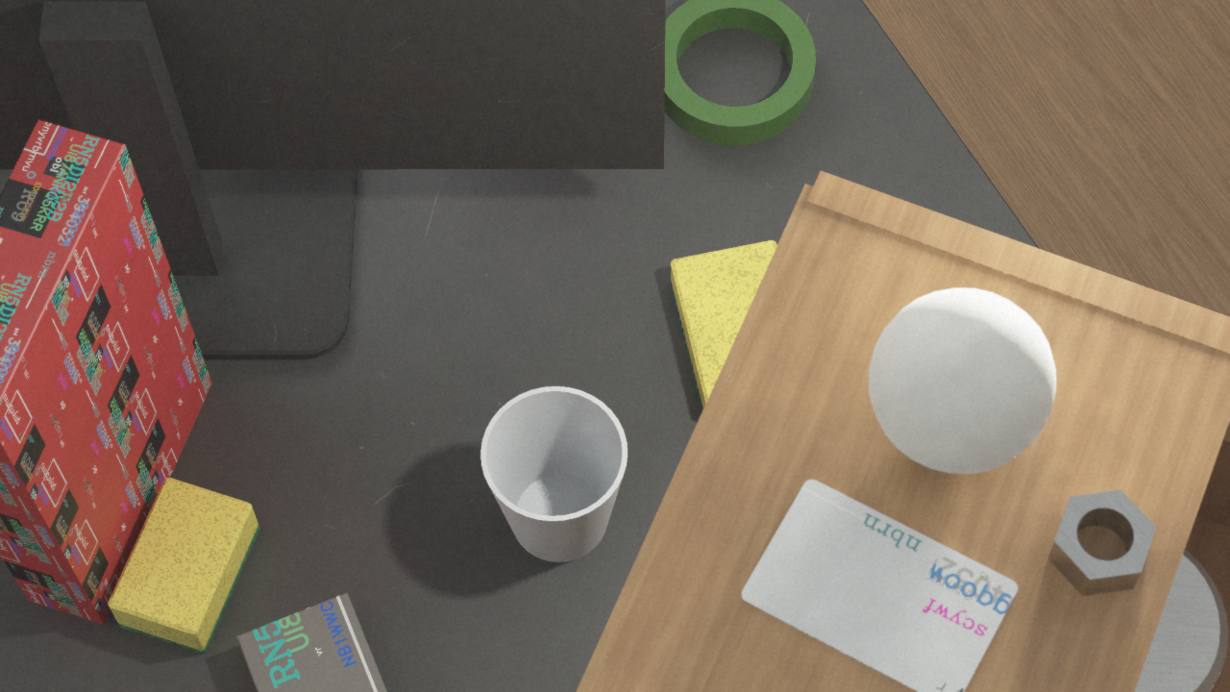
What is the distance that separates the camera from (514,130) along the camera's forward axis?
1.480m

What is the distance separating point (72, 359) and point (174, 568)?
19.7cm

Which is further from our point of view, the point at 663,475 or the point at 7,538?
the point at 663,475

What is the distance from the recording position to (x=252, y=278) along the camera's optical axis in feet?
5.213

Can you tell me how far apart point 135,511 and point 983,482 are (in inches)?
27.95

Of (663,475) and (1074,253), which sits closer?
(663,475)

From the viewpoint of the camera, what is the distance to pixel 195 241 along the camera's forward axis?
1550 mm

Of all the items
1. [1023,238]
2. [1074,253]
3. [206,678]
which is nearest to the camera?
[206,678]

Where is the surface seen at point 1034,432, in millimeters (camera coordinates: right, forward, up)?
(148, 890, -30)

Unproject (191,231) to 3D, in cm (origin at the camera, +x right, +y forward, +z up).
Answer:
(-25.8, 153.8, 7.0)

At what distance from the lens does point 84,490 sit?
1.397 meters

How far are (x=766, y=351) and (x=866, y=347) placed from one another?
0.038m

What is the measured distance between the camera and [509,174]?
1.631m

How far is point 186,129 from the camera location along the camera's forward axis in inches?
58.31

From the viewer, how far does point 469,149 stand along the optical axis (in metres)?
1.500

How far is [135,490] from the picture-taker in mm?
1484

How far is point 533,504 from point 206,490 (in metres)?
0.196
